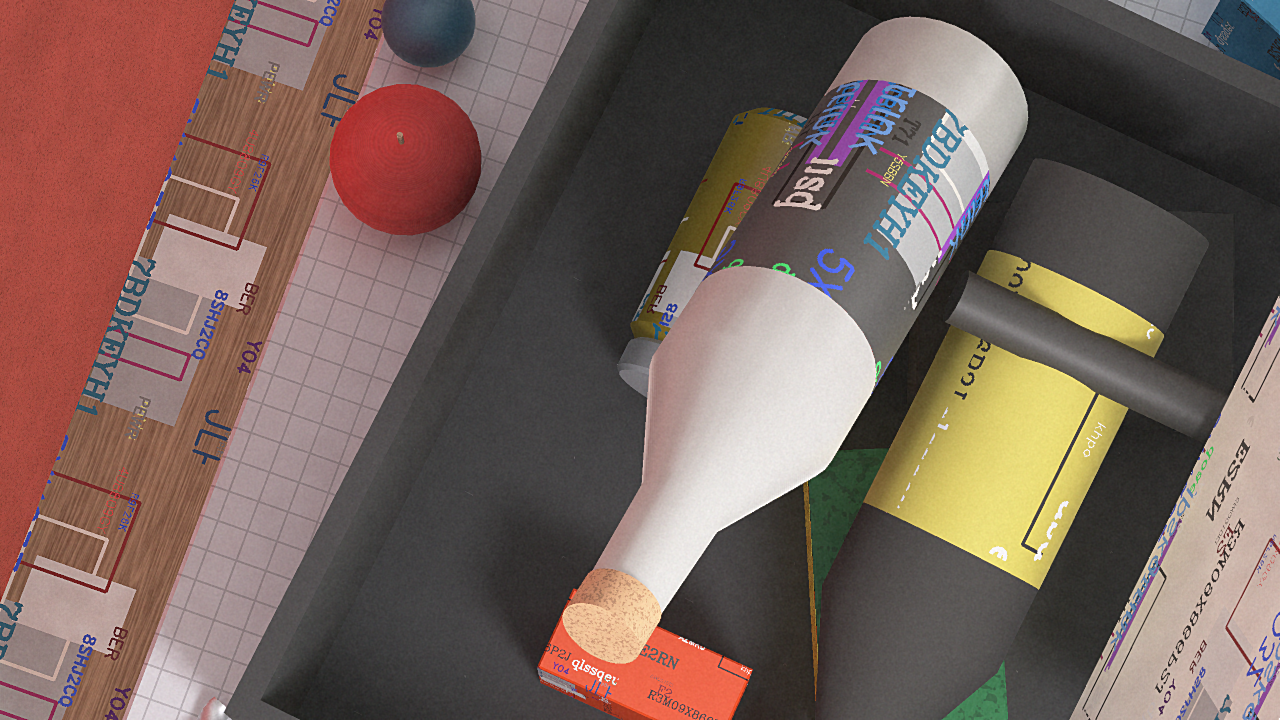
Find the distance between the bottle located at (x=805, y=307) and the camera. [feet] 4.0 feet.
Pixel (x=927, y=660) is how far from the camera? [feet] 4.2 feet.
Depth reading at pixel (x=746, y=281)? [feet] 4.1 feet.
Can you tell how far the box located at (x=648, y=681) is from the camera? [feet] 4.4 feet.
